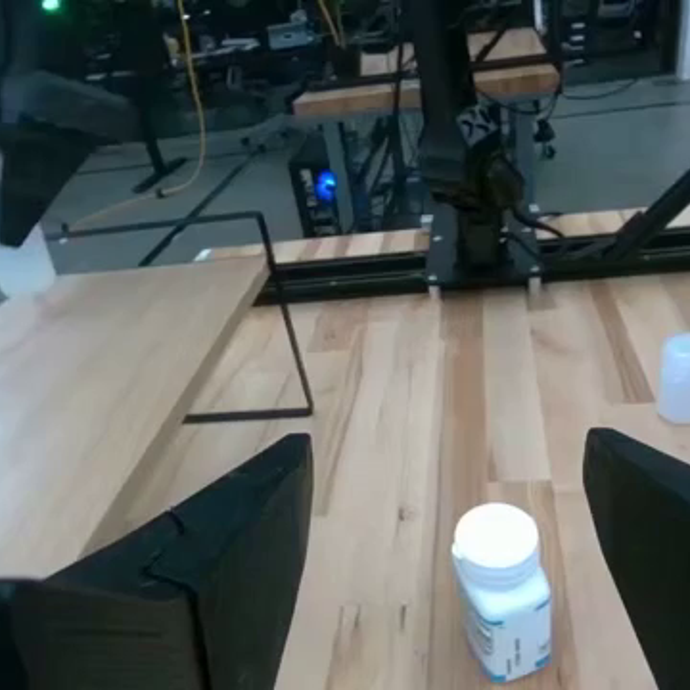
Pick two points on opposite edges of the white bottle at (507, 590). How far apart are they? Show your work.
Actual size ≈ 4.1 cm
Edges: (463, 598), (548, 583)
Size in the image = √((548 - 463)² + (598 - 583)²) = 86 px
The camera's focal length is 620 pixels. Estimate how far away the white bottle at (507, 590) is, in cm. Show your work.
Depth = focal length × actual size / size in the image = 620 × 4.1 / 86 = 29.6 cm
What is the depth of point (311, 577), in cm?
38.9
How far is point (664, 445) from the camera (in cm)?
44.2
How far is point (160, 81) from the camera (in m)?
4.215
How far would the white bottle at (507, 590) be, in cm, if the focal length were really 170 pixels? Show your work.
Depth = focal length × actual size / size in the image = 170 × 4.1 / 86 = 8.1 cm
